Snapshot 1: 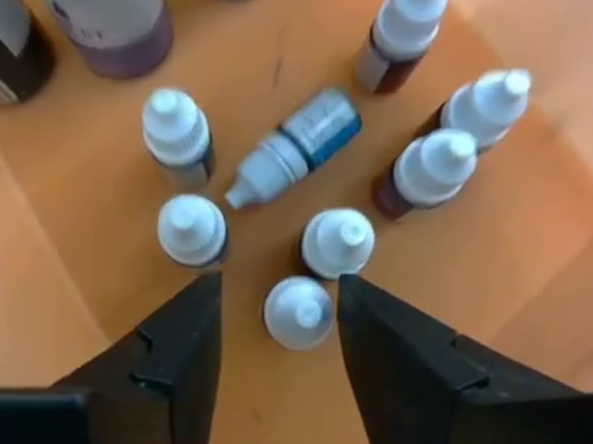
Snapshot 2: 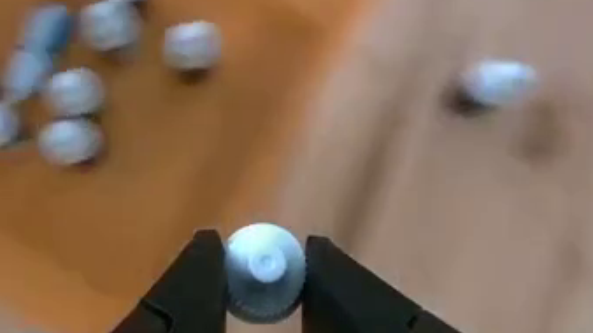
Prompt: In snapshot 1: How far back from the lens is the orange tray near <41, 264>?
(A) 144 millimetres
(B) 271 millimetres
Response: A

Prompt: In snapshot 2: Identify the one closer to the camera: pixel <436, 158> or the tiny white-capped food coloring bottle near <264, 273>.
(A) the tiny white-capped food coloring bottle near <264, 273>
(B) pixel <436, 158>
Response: A

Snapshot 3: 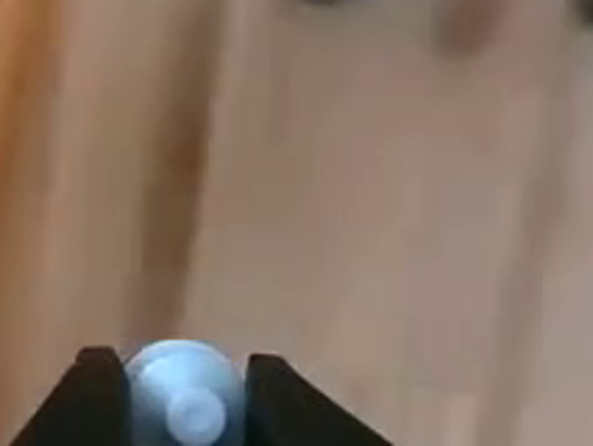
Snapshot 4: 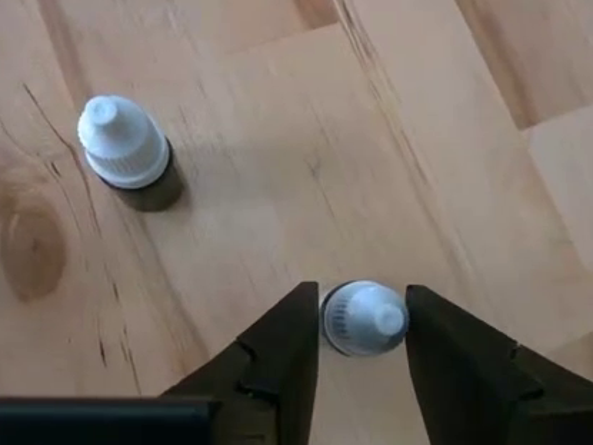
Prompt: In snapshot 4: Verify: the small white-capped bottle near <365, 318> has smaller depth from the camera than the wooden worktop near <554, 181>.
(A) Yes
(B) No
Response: A

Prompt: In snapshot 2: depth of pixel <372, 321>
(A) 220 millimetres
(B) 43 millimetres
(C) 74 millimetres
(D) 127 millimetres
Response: C

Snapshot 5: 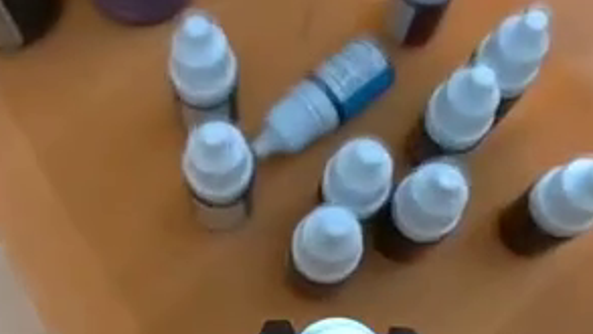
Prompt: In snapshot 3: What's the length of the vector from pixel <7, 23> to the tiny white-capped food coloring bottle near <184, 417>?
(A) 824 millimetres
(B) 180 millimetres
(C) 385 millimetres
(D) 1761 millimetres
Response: B

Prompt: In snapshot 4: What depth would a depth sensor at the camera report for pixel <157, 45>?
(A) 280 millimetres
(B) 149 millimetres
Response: B

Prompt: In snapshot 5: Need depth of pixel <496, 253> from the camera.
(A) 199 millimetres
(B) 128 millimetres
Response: A

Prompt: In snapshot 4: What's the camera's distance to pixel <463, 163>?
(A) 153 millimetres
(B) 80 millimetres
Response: A

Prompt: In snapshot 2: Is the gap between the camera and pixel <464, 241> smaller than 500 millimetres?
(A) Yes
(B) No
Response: A

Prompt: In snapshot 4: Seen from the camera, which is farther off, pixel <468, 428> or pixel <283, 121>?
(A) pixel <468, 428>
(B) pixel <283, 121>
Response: B

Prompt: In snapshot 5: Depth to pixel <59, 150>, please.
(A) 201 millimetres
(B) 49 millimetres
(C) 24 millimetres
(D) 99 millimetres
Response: A

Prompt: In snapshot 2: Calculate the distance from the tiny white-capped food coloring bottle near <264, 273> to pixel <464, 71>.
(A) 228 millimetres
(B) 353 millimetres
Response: A

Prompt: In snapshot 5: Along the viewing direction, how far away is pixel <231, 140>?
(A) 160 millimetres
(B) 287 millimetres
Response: A

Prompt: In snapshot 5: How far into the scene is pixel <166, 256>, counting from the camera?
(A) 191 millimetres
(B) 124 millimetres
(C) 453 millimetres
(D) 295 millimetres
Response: A

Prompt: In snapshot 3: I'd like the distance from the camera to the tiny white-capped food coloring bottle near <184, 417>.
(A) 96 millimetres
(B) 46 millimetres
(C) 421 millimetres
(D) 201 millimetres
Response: A

